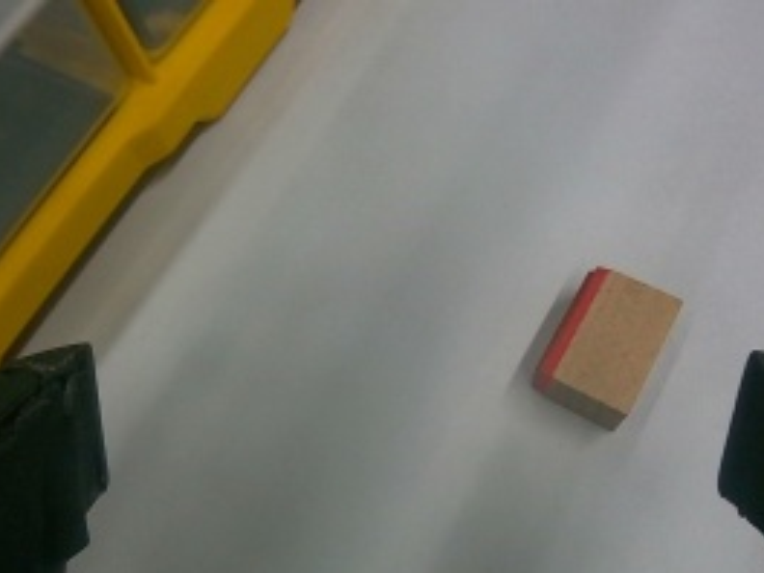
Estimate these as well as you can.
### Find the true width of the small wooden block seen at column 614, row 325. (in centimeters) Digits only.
2.4

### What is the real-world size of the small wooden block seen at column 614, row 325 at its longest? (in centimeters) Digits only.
3.7

